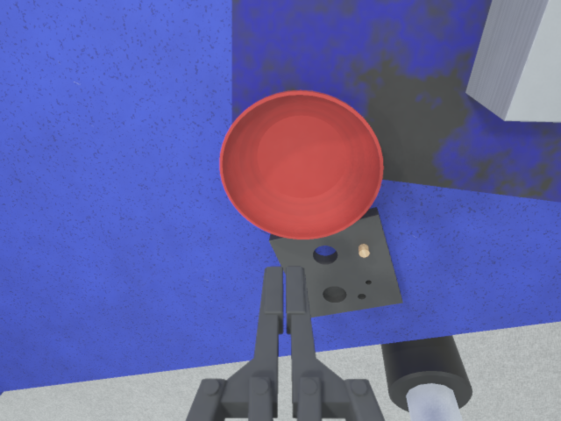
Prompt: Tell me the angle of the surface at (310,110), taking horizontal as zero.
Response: 33°

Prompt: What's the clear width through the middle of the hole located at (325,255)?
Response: 0.9 inches

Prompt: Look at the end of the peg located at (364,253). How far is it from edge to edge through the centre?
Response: 0.3 inches

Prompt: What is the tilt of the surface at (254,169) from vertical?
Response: 60°

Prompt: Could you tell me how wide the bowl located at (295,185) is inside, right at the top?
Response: 4.3 inches

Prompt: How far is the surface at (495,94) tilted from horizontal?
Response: 90°

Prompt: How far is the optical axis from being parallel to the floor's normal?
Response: 34°

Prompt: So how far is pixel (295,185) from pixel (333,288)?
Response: 4.6 inches

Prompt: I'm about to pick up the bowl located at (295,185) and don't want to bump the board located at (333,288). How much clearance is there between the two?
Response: 0.4 inches

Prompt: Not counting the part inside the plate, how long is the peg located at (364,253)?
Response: 0.3 inches

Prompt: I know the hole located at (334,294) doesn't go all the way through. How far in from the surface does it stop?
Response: 0.3 inches

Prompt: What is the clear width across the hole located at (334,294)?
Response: 0.9 inches

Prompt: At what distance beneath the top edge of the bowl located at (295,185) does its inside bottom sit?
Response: 1.0 inches

